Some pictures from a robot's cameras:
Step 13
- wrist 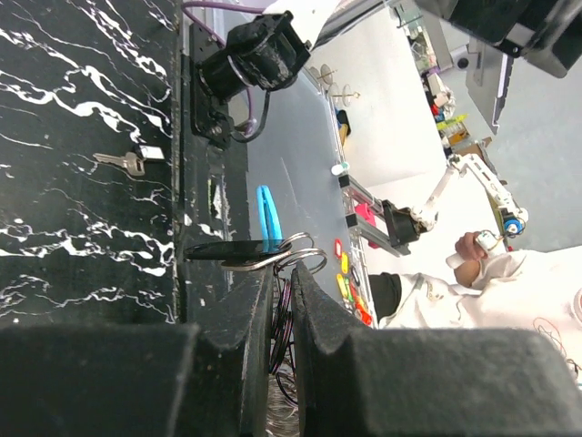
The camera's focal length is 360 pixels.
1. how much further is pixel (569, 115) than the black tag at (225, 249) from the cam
How much farther pixel (569, 115) is than the black tag at (225, 249) from the camera: 210.3 centimetres.
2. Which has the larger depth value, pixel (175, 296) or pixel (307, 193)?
Ranking pixel (175, 296) and pixel (307, 193) by depth, the farther comes out as pixel (307, 193).
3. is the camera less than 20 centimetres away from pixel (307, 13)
No.
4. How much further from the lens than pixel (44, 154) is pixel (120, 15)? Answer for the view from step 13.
The distance from the camera to pixel (120, 15) exceeds that to pixel (44, 154) by 12.1 centimetres.
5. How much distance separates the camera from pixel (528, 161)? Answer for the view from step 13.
The z-distance from the camera to pixel (528, 161) is 236.9 centimetres.
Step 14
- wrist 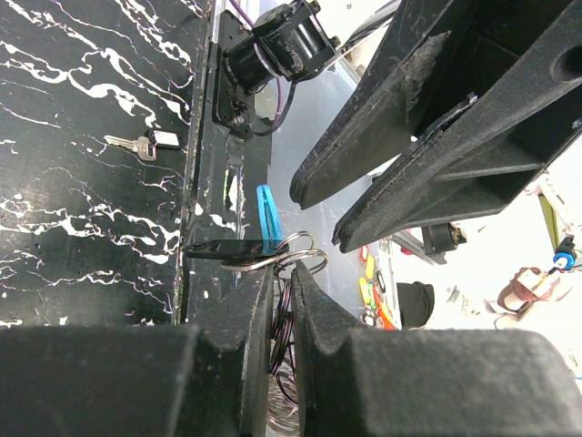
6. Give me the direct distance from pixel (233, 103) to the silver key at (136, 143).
As the crow flies, pixel (233, 103) to the silver key at (136, 143) is 17.1 centimetres.
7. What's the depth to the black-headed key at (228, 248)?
Seen from the camera, the black-headed key at (228, 248) lies at a depth of 14.7 centimetres.
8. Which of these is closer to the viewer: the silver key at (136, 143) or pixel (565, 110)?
Comparing the silver key at (136, 143) with pixel (565, 110), the nearer to the camera is pixel (565, 110).
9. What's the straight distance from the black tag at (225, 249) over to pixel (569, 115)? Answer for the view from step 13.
Measured in 3D, the distance from the black tag at (225, 249) to pixel (569, 115) is 288.0 centimetres.
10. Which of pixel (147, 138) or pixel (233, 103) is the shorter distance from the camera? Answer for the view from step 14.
Between pixel (147, 138) and pixel (233, 103), the lens is nearest to pixel (147, 138).
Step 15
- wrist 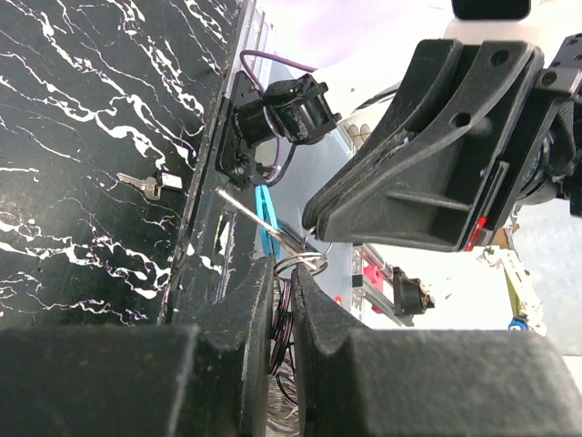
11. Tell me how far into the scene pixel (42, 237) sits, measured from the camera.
Measured from the camera, pixel (42, 237) is 28.5 centimetres away.
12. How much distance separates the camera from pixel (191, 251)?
The camera sees pixel (191, 251) at a depth of 42.5 centimetres.
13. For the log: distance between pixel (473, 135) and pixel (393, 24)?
The straight-line distance between pixel (473, 135) and pixel (393, 24) is 63.3 centimetres.
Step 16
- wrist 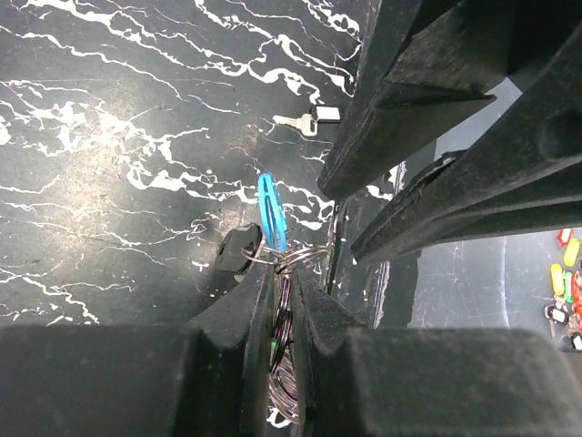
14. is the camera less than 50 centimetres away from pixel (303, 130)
Yes.
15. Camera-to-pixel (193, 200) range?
From where the picture was taken, pixel (193, 200) is about 34.2 centimetres away.
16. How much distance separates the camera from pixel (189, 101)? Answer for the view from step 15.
The estimated depth of pixel (189, 101) from the camera is 46.6 centimetres.
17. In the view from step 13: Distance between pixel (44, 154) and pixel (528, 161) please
As the crow flies, pixel (44, 154) to pixel (528, 161) is 279.7 centimetres.
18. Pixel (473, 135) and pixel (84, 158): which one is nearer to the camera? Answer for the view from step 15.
Of pixel (473, 135) and pixel (84, 158), nearest the camera position is pixel (473, 135).
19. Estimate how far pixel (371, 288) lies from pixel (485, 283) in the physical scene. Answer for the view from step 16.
The actual distance between pixel (485, 283) and pixel (371, 288) is close to 20.0 centimetres.
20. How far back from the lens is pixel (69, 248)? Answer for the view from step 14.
Seen from the camera, pixel (69, 248) lies at a depth of 28.1 centimetres.
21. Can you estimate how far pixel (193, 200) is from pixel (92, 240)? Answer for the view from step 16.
Between pixel (92, 240) and pixel (193, 200), the distance is 9.3 centimetres.
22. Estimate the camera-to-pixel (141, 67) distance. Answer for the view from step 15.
Pixel (141, 67) is at a depth of 40.7 centimetres.
